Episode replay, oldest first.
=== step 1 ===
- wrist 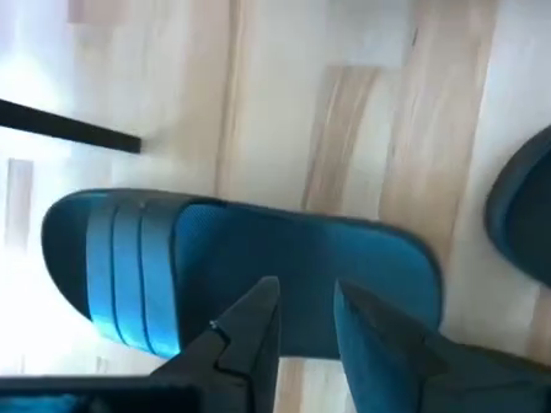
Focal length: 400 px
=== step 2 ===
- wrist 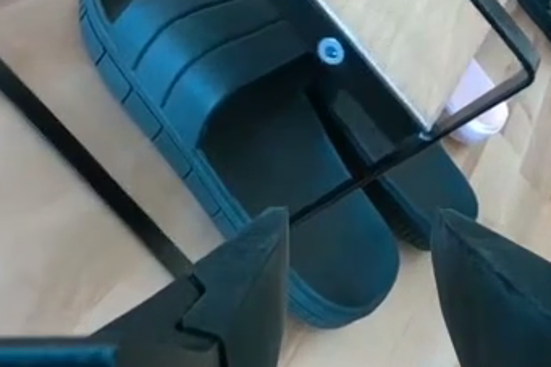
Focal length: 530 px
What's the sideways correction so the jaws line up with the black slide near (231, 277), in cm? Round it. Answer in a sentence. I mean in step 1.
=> Centering the tool tip on the black slide near (231, 277) calls for a sideways translation of 3 centimetres left.
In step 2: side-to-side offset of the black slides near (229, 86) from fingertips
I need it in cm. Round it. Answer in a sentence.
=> With respect to the gripper tips, the lateral displacement of the black slides near (229, 86) is 5 centimetres left.
